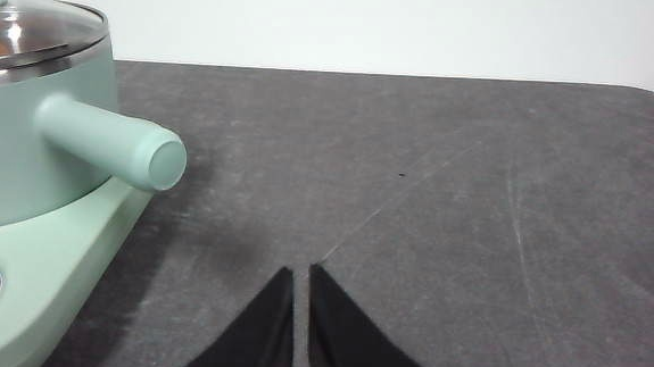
**the bench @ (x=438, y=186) or the nudged handle nearer to camera**
nudged handle

**gripper aperture needed for the nudged handle (inches)?**
1.1

